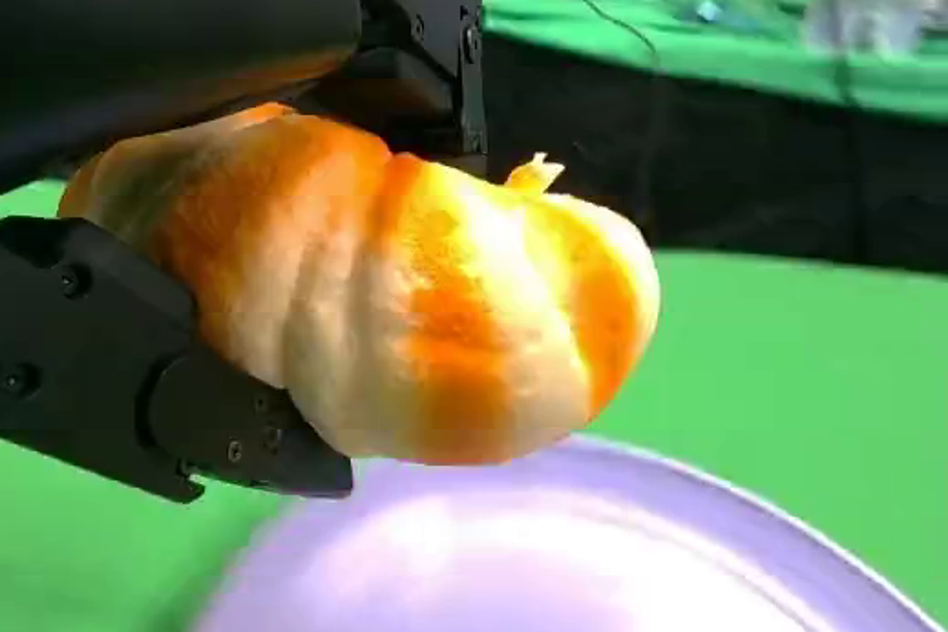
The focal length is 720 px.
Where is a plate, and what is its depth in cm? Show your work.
Position in the image: (603, 585)
Edge pixels: (236, 565), (864, 565)
Span in the image = 864 - 236 = 628 px
True span ~ 16.0 cm
Depth = focal length * true span / span in the image = 720 * 16.0 / 628 = 18.3 cm
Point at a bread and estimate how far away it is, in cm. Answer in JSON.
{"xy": [402, 311], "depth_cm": 9.7}
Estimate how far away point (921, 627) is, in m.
0.164
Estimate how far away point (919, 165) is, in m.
0.672
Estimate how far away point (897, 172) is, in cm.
68.0
